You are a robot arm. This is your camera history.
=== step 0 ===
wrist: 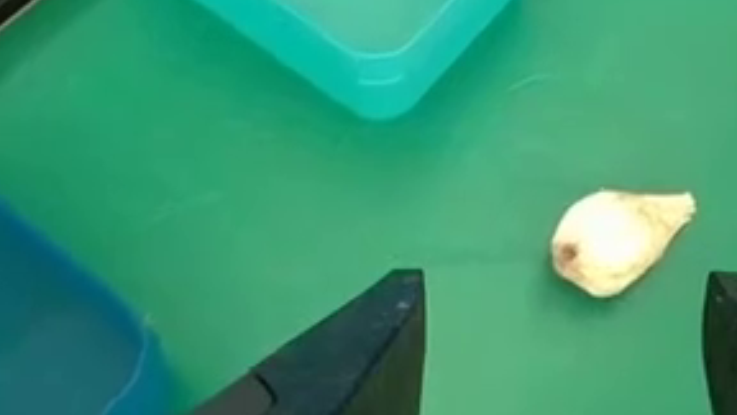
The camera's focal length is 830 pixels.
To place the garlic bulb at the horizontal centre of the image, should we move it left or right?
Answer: Left.
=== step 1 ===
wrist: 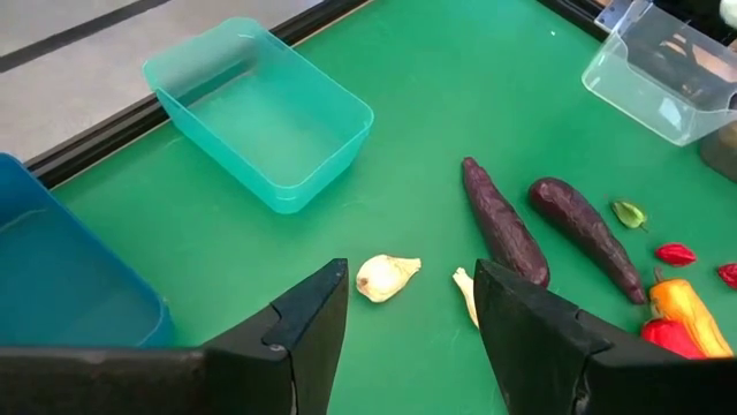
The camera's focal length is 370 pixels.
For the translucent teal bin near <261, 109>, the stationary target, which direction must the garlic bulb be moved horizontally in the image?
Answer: Left.
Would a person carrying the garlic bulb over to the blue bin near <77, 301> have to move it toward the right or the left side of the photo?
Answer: Left.
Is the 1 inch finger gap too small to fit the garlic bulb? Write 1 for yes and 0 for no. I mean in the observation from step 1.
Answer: 1
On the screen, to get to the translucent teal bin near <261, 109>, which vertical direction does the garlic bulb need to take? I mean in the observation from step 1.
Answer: Up.
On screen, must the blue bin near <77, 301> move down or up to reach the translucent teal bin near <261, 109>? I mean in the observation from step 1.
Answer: Up.
